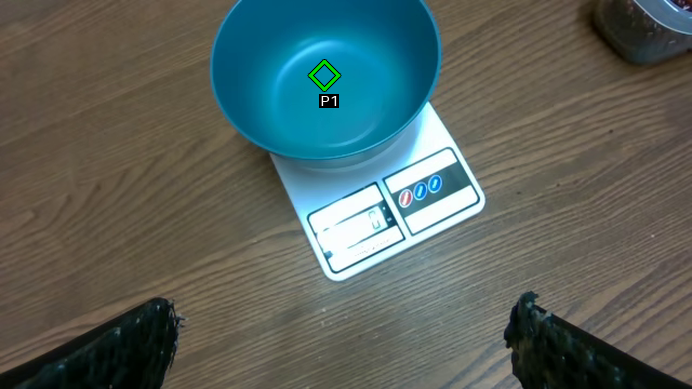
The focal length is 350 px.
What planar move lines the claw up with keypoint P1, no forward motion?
21 millimetres to the left; 30 millimetres up

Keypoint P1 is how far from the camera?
317 millimetres

